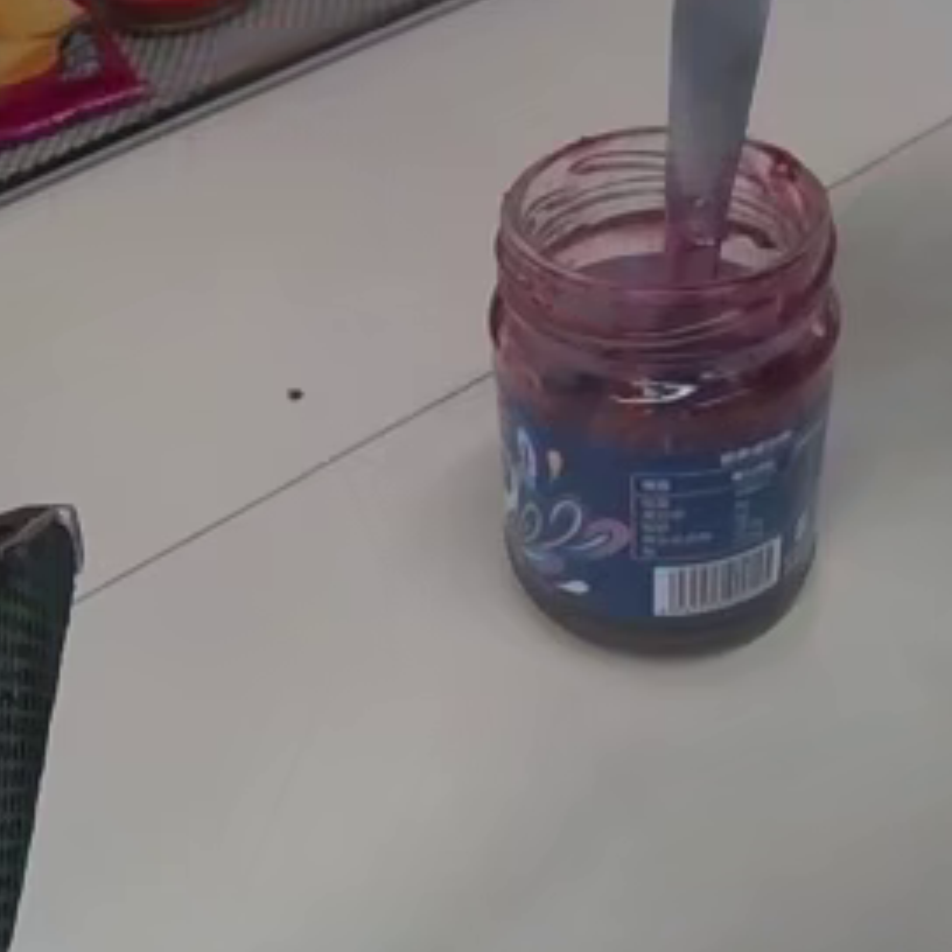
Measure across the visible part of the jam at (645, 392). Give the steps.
Real size ≈ 5.3 cm
Opposite edges: (498, 392), (827, 392)
Size in the image = 827 - 498 = 329 px
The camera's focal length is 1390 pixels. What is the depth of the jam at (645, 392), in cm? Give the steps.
Distance = focal length · real size / size in the image = 1390 · 5.3 / 329 = 22.4 cm
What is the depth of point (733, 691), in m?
0.243
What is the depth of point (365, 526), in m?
0.283
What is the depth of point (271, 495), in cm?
29.3
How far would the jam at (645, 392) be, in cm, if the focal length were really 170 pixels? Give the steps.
Distance = focal length · real size / size in the image = 170 · 5.3 / 329 = 2.7 cm
